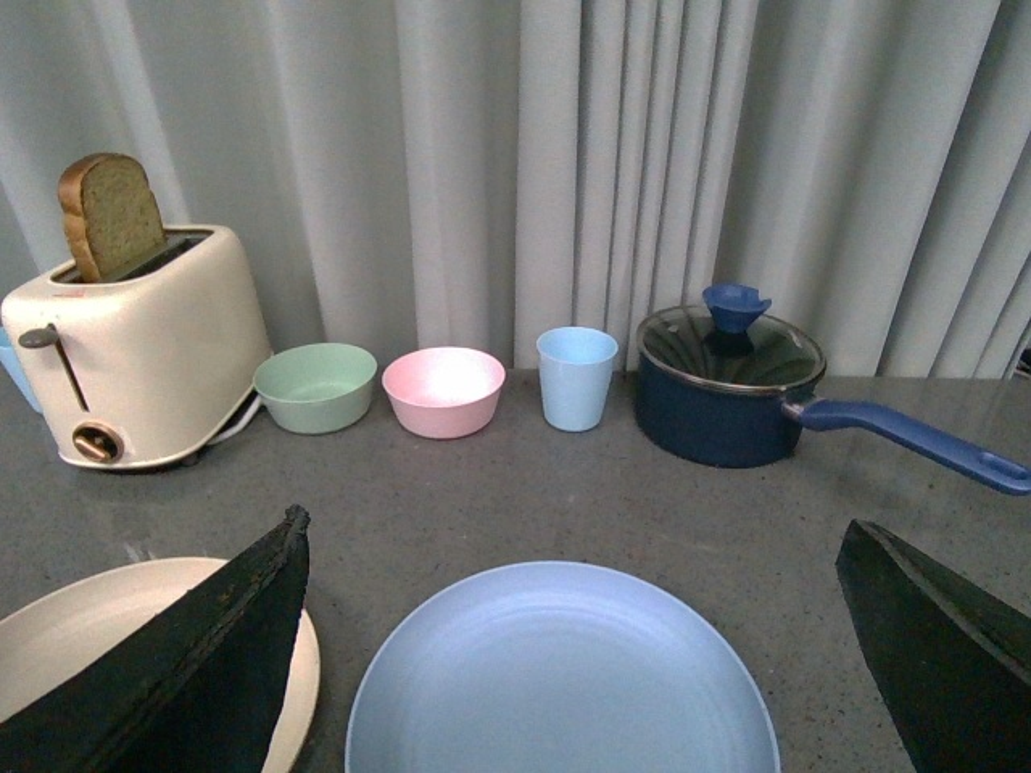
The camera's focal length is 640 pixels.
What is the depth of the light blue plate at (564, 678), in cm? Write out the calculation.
Real size ≈ 21.1 cm
Opposite edges: (369, 666), (746, 666)
Size in the image = 746 - 369 = 377 px
Depth = focal length * real size / size in the image = 640 * 21.1 / 377 = 35.8 cm
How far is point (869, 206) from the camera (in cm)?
61.7
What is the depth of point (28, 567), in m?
0.455
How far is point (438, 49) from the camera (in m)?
0.541
